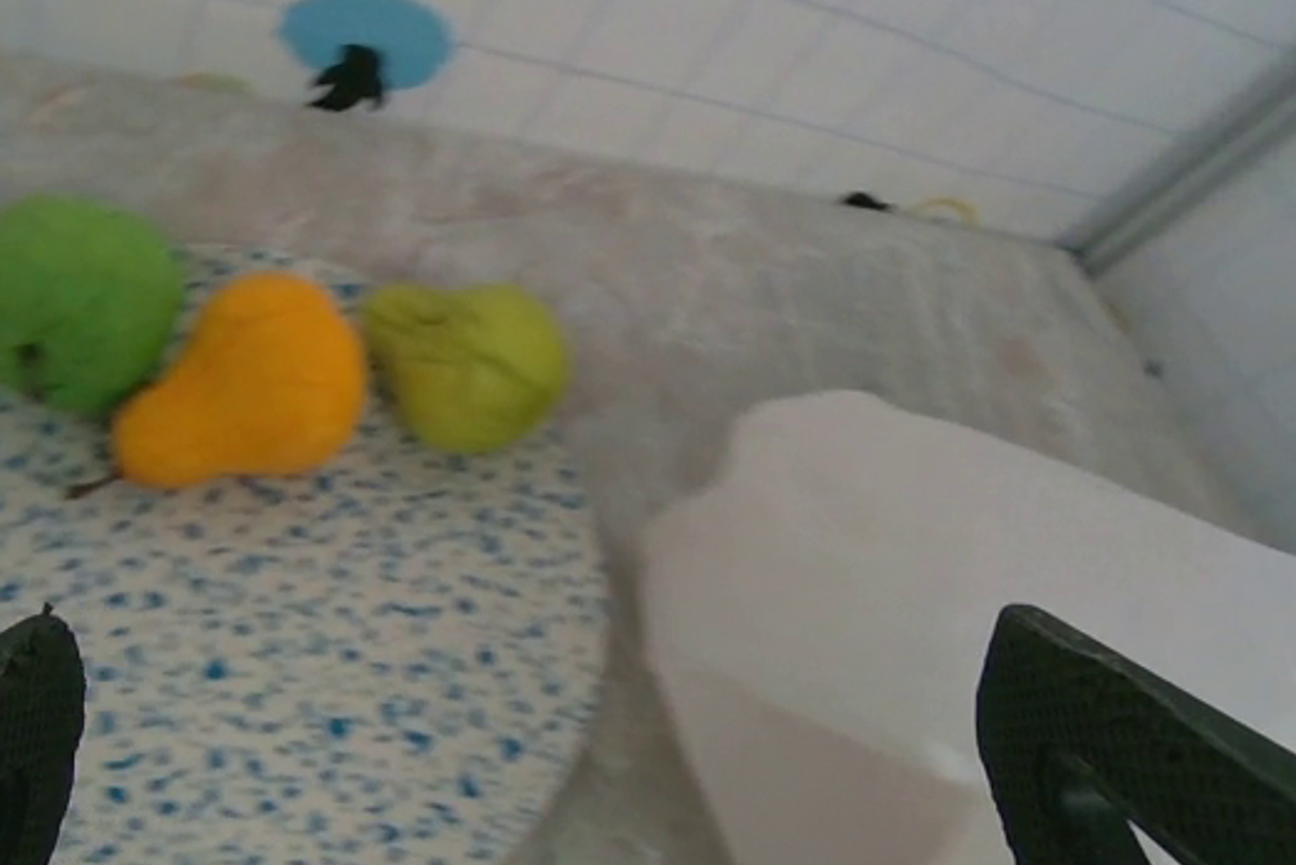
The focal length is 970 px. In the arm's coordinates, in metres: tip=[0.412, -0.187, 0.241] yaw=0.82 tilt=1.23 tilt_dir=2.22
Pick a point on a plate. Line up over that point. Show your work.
Plate: at (224, 720)
Spot straight below the gripper: below the picture
Error right in the picture ≈ 0.006 m
Error up in the picture ≈ 0.065 m
Picture right, in the arm's axes = (cos(yaw), sin(yaw)) = (cos(0.82), sin(0.82)) = (0.682, 0.731)
Picture up, in the arm's axes = (-sin(yaw), cos(yaw)) = (-0.731, 0.682)
Move = error right · picture right + error up · picture up = 0.006 · (0.682, 0.731) + 0.065 · (-0.731, 0.682) = (-0.043, 0.049) m
Goal = tip + move = (0.412, -0.187) + (-0.043, 0.049) = (0.369, -0.138) m
Distance to move = √((-0.043)² + 0.049²) = 0.065 m
Lined up before moving (within 0.02 m)? 0.065 ≥ 0.02, so no
